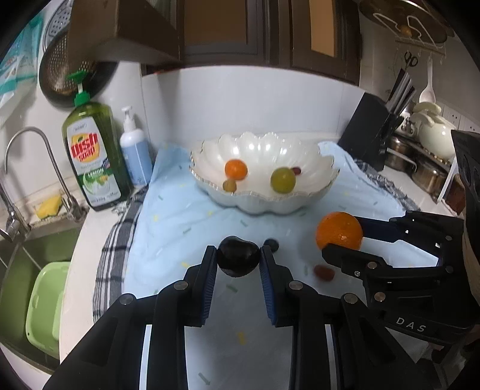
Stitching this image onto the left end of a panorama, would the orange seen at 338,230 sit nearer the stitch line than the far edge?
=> Yes
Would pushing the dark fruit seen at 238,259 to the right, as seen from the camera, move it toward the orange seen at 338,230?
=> Yes
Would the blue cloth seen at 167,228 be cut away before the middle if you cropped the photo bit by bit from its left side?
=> Yes
